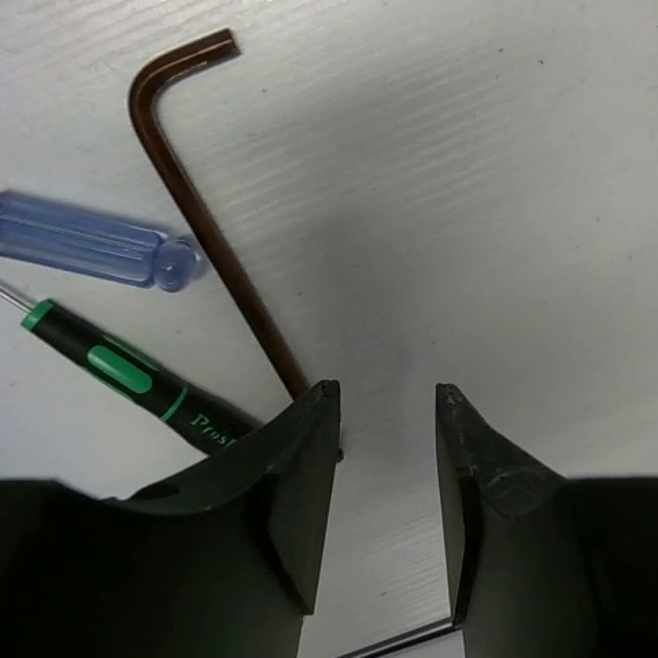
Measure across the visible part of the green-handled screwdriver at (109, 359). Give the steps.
Actual size ≈ 1.5 cm
Edges: (98, 379), (121, 340)
Apparent size = √((121 - 98)² + (379 - 340)²) = 45 px
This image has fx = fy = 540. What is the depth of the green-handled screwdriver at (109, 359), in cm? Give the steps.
Distance from the camera = focal length × actual size / apparent size = 540 × 1.5 / 45 = 18.0 cm
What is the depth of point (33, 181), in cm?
14.7
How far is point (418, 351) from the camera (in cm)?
19.5
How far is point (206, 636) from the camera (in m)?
0.07
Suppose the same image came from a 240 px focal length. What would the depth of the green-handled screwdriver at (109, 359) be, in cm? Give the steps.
Distance from the camera = focal length × actual size / apparent size = 240 × 1.5 / 45 = 8.0 cm
